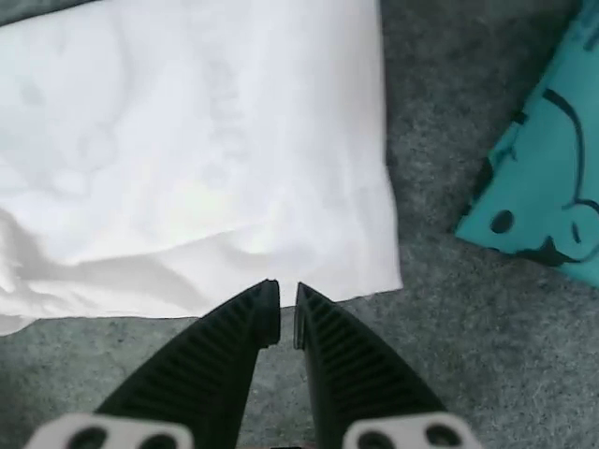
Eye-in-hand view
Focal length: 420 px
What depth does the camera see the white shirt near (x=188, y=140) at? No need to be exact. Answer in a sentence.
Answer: The camera's distance to the white shirt near (x=188, y=140) comes out to 0.19 meters.
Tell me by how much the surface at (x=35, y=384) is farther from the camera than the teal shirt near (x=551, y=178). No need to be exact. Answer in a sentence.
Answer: The range offset of the surface at (x=35, y=384) beyond the teal shirt near (x=551, y=178) is 0.07 meters.
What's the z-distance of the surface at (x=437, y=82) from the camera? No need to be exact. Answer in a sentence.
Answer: Measured from the camera, the surface at (x=437, y=82) is 0.18 meters away.
